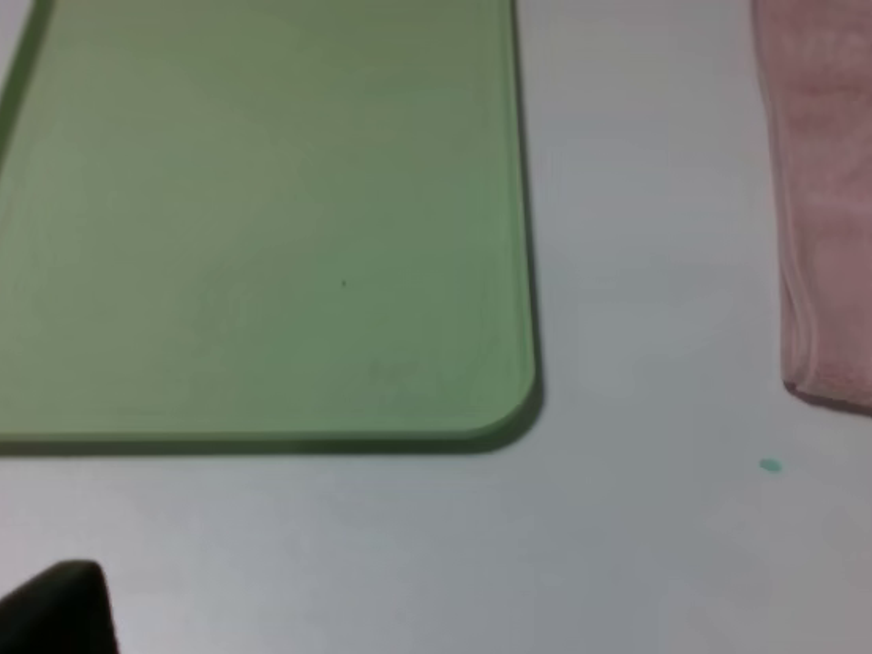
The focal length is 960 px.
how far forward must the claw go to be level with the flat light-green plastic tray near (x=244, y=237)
347 millimeters.

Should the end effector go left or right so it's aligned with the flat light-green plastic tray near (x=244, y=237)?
I'm going with left.

